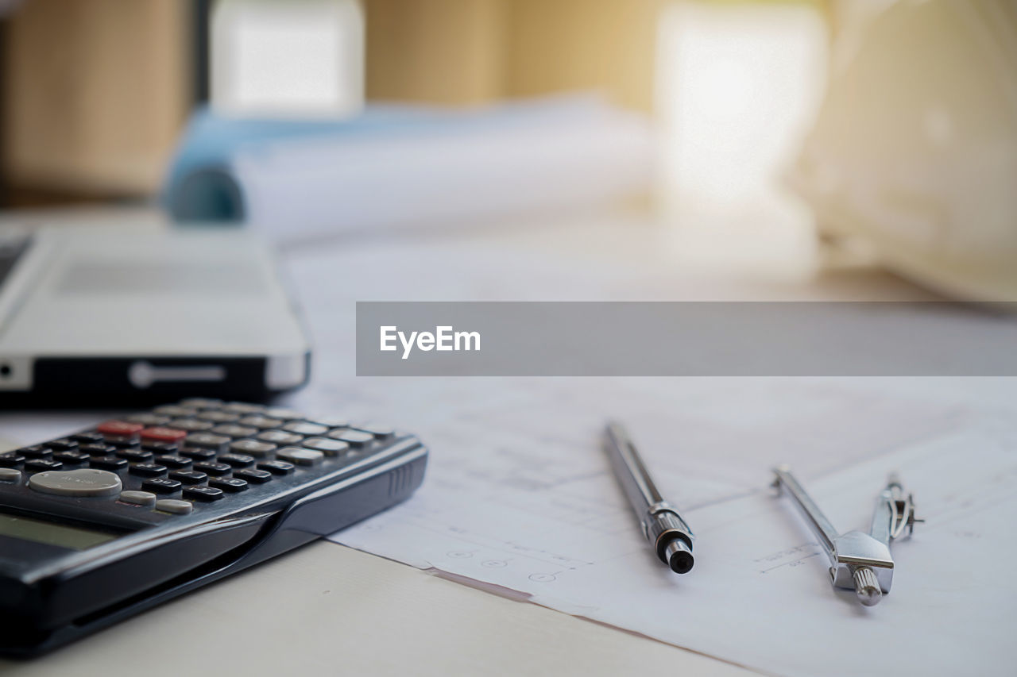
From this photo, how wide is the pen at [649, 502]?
1.3 cm
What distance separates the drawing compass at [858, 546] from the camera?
61.7 cm
